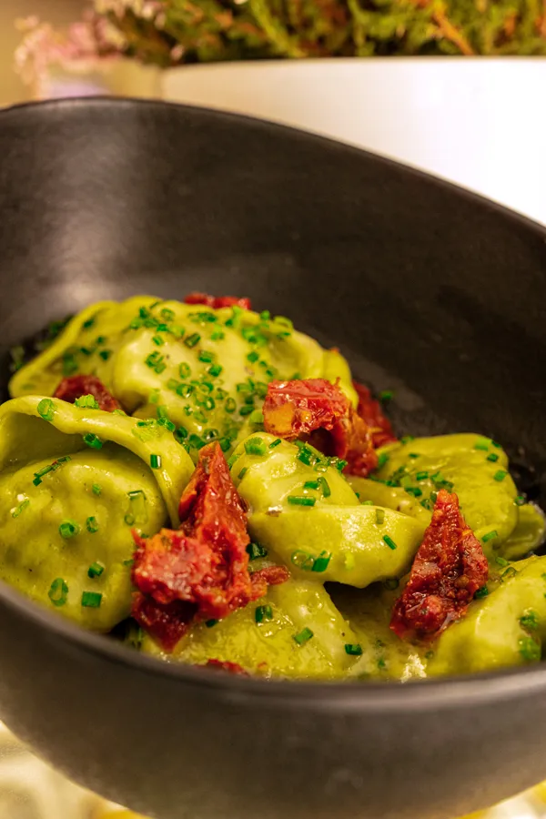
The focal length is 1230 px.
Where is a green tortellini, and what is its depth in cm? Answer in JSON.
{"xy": [182, 364], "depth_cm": 24.0}
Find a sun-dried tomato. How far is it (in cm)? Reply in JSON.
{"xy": [200, 552], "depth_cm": 19.1}
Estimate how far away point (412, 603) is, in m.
0.20
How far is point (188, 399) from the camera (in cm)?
23.5
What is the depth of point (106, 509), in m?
0.20
